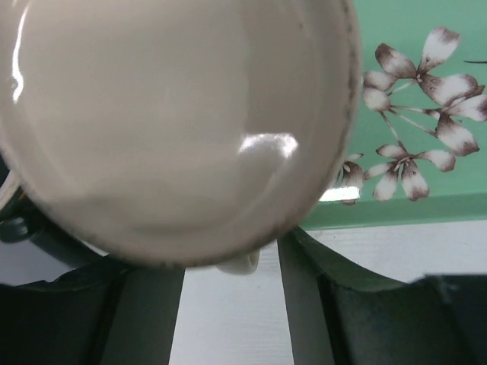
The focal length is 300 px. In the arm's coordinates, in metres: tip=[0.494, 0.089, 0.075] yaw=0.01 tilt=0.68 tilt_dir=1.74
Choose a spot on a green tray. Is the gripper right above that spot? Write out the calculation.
Green tray: at (421, 41)
Going straight down, the gripper lands at: (246, 193)
Offset right in the picture ~ 0.100 m
Offset up in the picture ~ 0.093 m
Picture right, in the arm's axes = (cos(yaw), sin(yaw)) = (cos(0.01), sin(0.01)) = (1.000, 0.010)
Picture up, in the arm's axes = (-sin(yaw), cos(yaw)) = (-0.010, 1.000)
Move = offset right * picture right + offset up * picture up = 0.100 * (1.000, 0.010) + 0.093 * (-0.010, 1.000) = (0.099, 0.094) m
New position = tip + move = (0.494, 0.089) + (0.099, 0.094) = (0.593, 0.183) m
Length of the move = sqrt(0.099**2 + 0.094**2) = 0.137 m
Lined up (within 0.02 m)? 0.137 >= 0.02, so no
